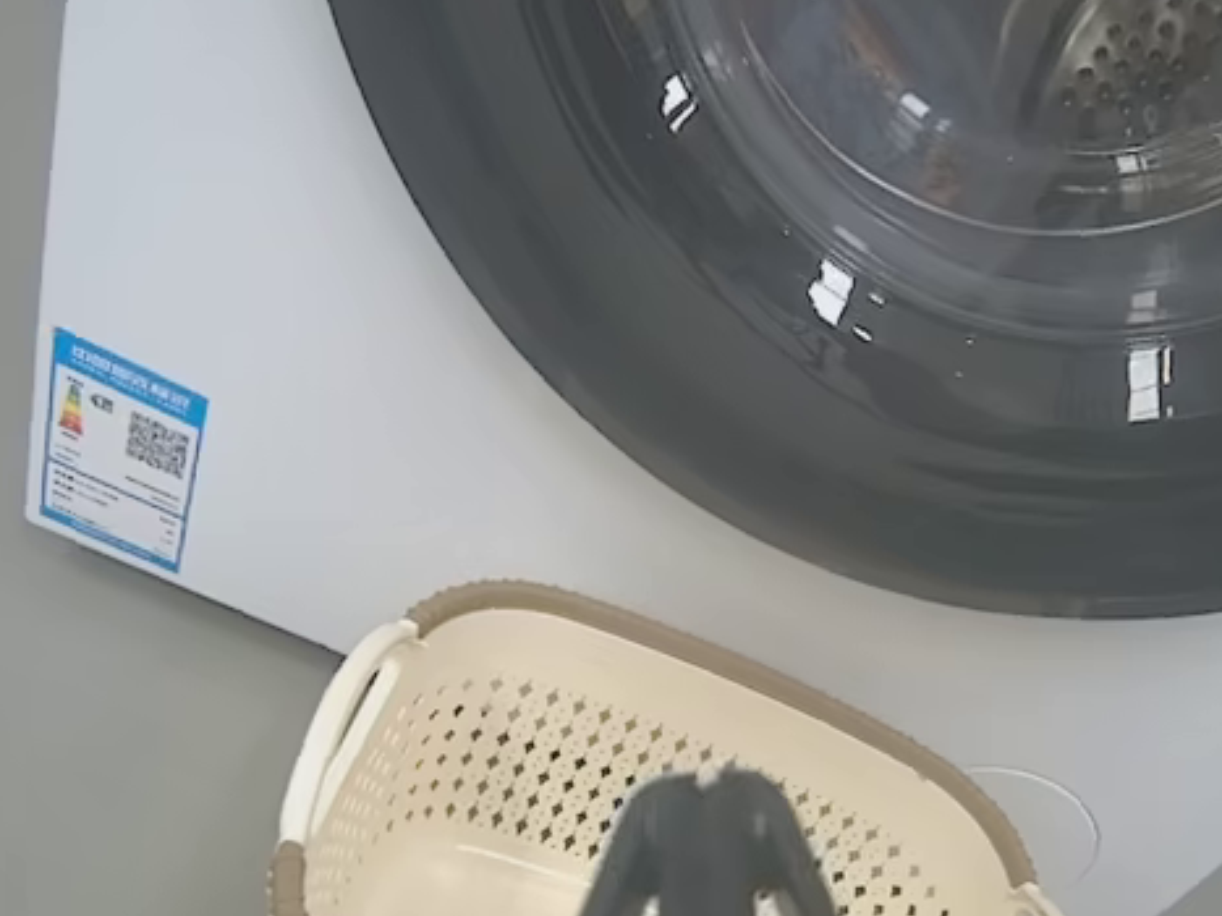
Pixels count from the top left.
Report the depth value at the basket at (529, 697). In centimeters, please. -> 53.3 cm
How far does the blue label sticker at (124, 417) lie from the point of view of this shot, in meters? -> 0.517 m
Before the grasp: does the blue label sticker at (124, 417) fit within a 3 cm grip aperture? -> Nope
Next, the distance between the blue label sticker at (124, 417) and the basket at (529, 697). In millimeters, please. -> 200 mm
